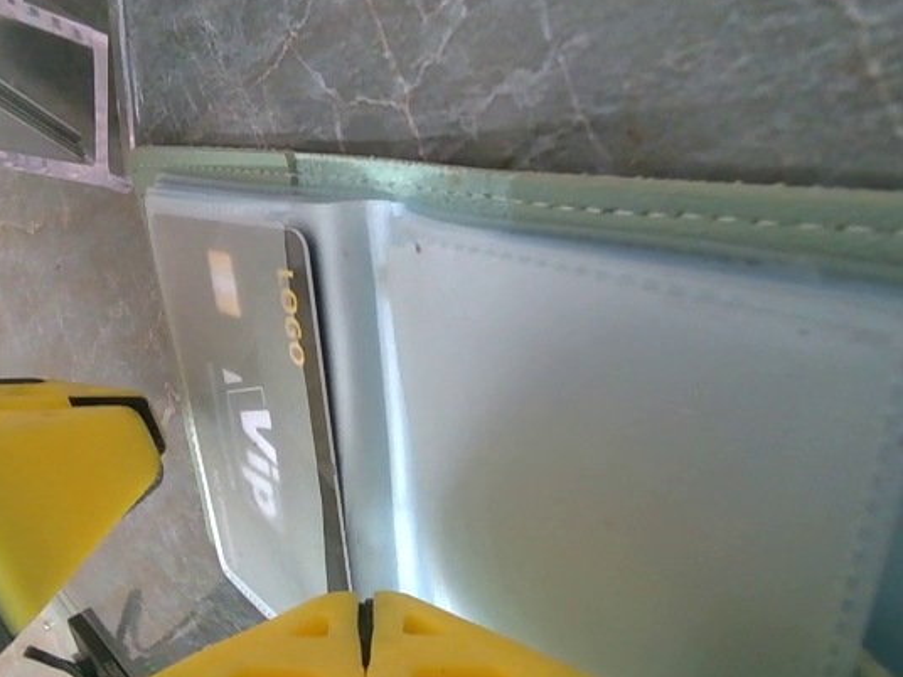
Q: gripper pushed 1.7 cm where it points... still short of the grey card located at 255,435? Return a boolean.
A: true
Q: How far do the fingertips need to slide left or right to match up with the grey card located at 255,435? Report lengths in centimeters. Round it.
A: 2 cm to the left
